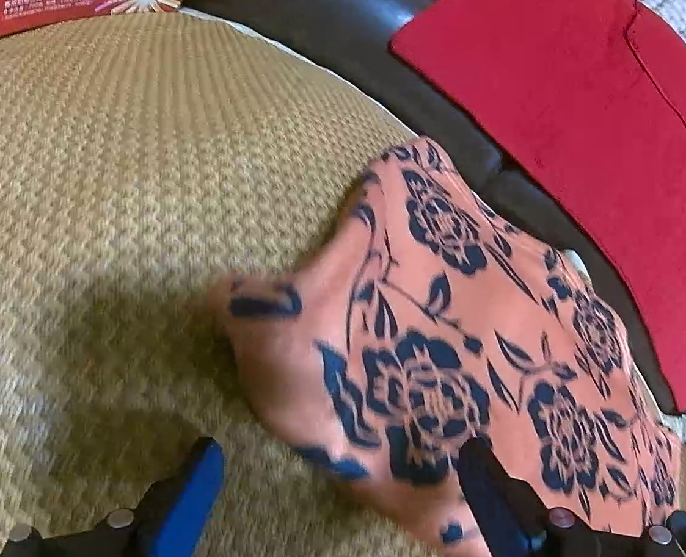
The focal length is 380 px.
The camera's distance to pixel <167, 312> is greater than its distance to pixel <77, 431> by 36 mm.
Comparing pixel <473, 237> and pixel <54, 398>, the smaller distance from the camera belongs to pixel <54, 398>.
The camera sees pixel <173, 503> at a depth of 64 mm.
